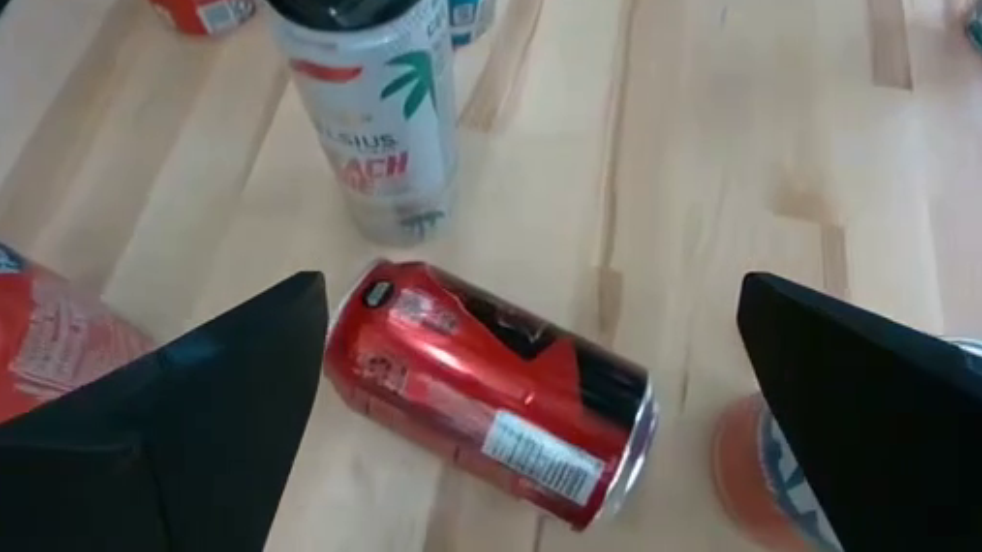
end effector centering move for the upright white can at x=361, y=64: Left by 2.0 inches / up by 1.1 inches
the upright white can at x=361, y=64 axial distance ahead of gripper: 3.7 inches
